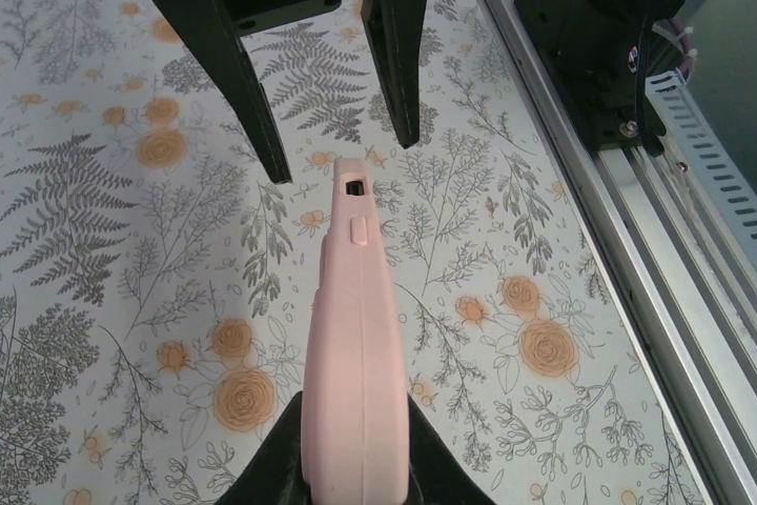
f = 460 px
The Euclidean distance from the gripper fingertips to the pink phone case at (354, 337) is 3 centimeters.
